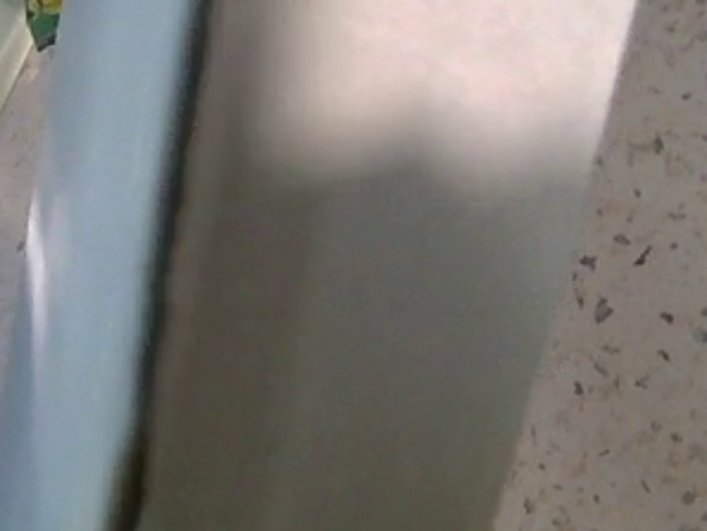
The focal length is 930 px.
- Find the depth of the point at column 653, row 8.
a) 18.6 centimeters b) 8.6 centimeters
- a)
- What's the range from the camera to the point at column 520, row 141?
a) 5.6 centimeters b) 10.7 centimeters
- a)
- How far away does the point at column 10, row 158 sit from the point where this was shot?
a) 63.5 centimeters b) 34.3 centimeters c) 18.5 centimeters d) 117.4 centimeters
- b)
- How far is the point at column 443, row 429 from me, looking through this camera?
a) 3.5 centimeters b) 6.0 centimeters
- b)
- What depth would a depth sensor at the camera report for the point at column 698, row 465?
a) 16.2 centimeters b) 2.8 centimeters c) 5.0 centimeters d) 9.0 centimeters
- a)
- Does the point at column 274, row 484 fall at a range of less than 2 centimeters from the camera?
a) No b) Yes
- a)
